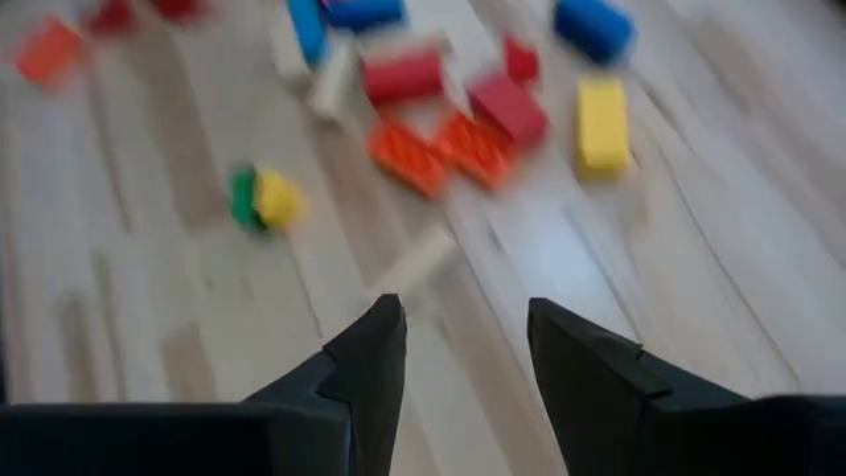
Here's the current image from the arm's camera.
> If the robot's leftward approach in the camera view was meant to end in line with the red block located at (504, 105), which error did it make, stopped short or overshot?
Overshot.
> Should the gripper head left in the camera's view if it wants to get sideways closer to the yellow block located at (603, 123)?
No.
